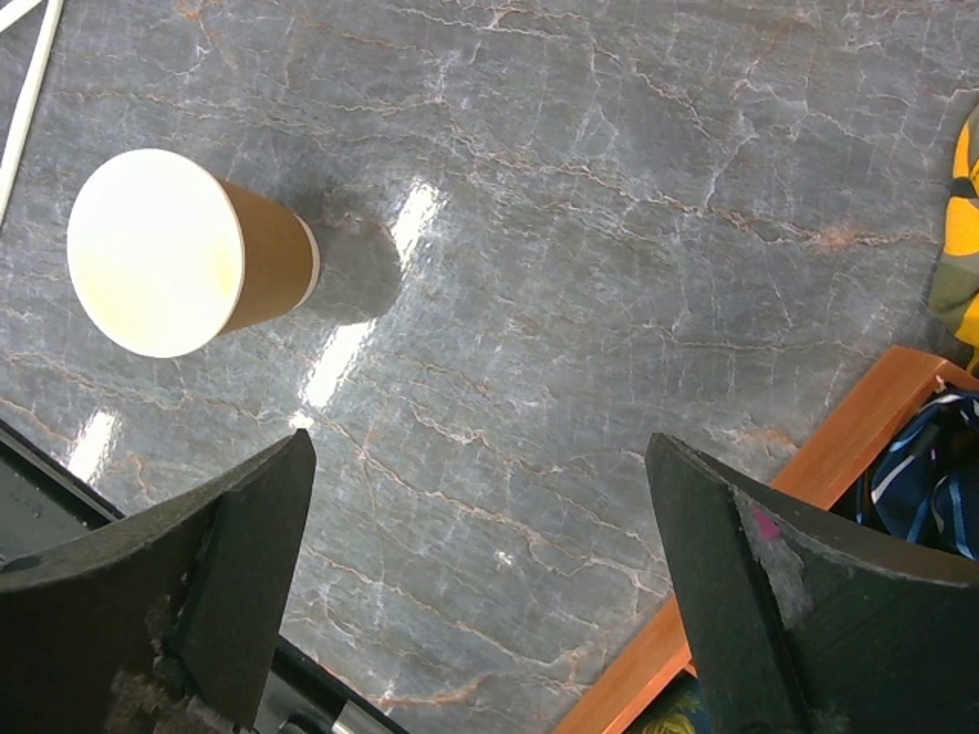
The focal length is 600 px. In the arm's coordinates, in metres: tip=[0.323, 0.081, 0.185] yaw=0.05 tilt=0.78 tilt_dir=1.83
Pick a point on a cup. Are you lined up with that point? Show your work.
Cup: at (185, 259)
Spot straight below the gripper: (549, 373)
Error right in the image ≈ -0.145 m
Error up in the image ≈ 0.057 m
Image right, in the arm's axes = (cos(yaw), sin(yaw)) = (cos(0.05), sin(0.05)) = (0.999, 0.050)
Image up, in the arm's axes = (-sin(yaw), cos(yaw)) = (-0.050, 0.999)
Move = error right × image right + error up × image up = -0.145 × (0.999, 0.050) + 0.057 × (-0.050, 0.999) = (-0.148, 0.050) m
New position = tip + move = (0.323, 0.081) + (-0.148, 0.050) = (0.175, 0.131) m
Length of the move = √((-0.148)² + 0.050²) = 0.156 m
Lined up (within 0.02 m)? 0.156 ≥ 0.02, so no
